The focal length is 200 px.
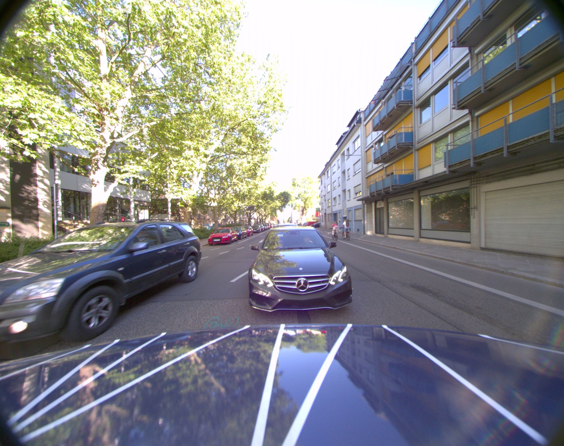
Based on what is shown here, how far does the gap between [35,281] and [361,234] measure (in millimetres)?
22664

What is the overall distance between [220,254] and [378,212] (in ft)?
47.9

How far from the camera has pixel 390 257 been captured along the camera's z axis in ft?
31.4

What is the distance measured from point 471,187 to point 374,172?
33.2ft

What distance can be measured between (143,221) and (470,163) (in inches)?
1432

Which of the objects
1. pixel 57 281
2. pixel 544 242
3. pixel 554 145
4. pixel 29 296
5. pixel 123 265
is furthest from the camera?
pixel 544 242

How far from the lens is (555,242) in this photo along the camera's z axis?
6453 mm

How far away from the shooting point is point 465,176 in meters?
9.36

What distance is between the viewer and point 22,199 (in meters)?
12.7

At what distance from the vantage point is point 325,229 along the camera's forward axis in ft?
129

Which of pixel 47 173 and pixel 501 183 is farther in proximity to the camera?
pixel 47 173

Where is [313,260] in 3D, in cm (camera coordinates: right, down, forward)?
(60, 69, 389)

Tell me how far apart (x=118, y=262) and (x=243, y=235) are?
1862 cm

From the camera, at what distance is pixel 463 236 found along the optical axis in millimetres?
9749

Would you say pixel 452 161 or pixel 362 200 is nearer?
pixel 452 161

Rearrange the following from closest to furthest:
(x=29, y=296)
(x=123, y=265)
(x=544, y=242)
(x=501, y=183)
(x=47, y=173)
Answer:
(x=29, y=296)
(x=123, y=265)
(x=544, y=242)
(x=501, y=183)
(x=47, y=173)

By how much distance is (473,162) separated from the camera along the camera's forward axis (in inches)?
297

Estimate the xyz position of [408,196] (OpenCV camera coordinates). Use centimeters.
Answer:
(884, -200, 1392)

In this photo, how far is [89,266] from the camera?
3094 millimetres

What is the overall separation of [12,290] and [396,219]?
19.4 m

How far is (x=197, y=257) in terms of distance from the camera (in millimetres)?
6030

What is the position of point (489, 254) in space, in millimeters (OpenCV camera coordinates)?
(8834, 1224, 8456)

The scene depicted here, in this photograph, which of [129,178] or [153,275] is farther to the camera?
[129,178]
